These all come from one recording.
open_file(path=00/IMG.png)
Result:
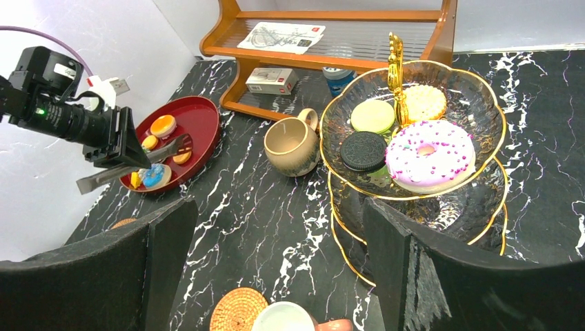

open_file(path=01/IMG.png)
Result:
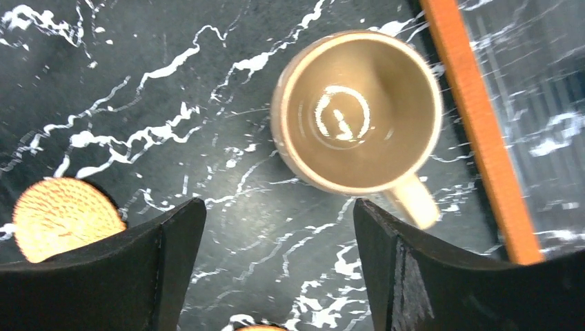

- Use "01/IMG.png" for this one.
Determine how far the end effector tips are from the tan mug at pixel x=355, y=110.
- That's about 118 mm.
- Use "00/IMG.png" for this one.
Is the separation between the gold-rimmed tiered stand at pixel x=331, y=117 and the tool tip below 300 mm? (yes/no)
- Yes
